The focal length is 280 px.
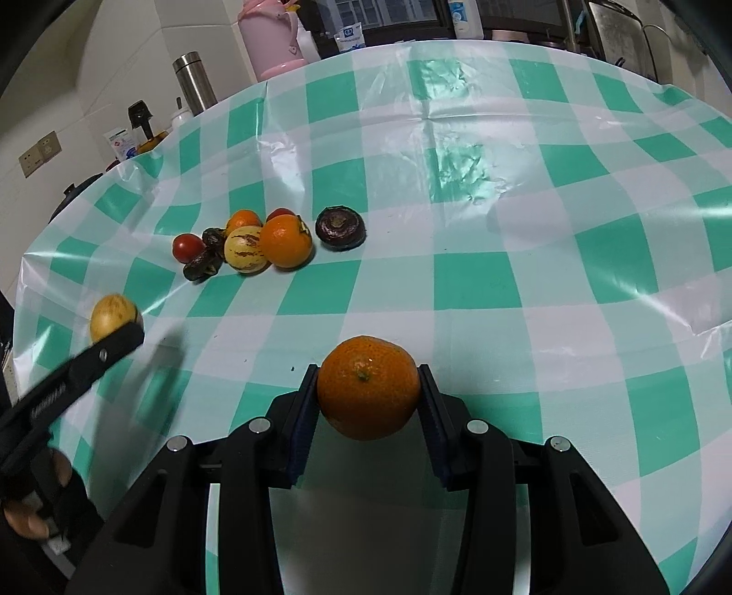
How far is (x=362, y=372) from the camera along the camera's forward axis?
0.094 m

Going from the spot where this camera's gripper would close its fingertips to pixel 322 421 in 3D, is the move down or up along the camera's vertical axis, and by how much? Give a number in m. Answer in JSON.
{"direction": "down", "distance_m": 0.025}

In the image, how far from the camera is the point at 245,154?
0.269m

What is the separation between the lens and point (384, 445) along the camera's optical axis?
121 millimetres

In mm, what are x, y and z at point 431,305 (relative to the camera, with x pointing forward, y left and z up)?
(172, -39, -2)

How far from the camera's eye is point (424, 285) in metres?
0.186

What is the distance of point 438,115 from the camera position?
21.7 centimetres

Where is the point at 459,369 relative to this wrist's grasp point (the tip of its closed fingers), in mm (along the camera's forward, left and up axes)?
(9, -46, 2)

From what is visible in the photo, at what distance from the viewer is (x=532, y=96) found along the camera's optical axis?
188mm

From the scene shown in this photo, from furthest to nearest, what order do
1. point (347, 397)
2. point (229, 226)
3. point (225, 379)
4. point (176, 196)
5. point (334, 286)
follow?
point (176, 196) > point (229, 226) > point (334, 286) > point (225, 379) > point (347, 397)

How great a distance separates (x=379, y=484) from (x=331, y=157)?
0.885 feet

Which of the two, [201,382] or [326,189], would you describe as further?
[326,189]

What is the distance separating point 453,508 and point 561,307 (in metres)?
0.130

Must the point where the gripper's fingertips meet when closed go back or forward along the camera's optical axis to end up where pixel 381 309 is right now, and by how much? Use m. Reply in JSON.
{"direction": "forward", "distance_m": 0.051}

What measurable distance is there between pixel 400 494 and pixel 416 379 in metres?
0.056

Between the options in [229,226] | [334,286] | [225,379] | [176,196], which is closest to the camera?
[225,379]

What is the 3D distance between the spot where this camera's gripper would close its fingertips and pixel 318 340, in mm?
58

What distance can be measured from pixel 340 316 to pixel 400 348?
8.3cm

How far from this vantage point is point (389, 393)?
92 mm

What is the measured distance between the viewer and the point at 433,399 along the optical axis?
93mm

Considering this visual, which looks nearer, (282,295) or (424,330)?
(424,330)

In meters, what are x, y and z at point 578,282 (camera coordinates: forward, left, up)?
(0.151, -0.143, 0.014)

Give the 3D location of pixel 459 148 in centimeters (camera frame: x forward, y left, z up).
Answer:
(21.8, -8.2, 13.9)

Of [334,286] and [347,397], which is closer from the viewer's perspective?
[347,397]

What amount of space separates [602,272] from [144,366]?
386 millimetres

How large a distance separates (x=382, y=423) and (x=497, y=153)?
0.781 feet

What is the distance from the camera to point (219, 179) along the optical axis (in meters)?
0.286
